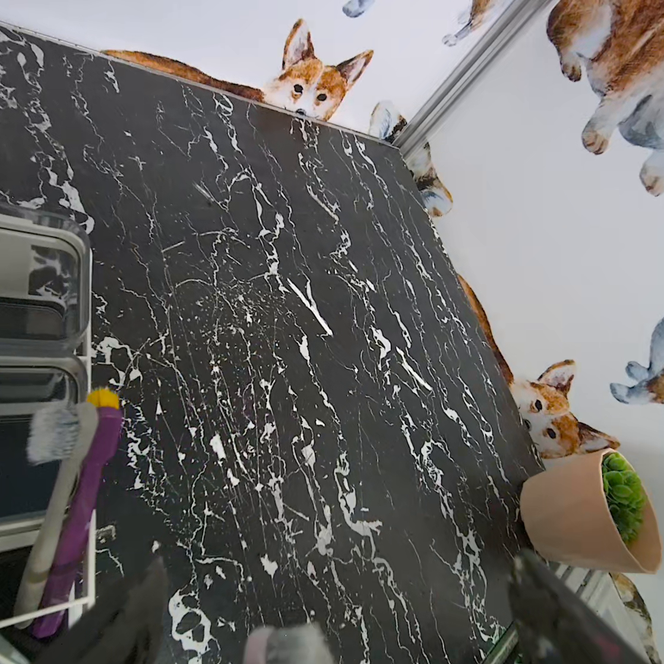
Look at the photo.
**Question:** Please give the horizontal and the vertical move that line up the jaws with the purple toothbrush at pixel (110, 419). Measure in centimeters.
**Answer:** 8.1 cm left, then 0.4 cm up.

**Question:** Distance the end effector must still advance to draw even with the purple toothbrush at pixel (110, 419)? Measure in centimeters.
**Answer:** 5.2 cm.

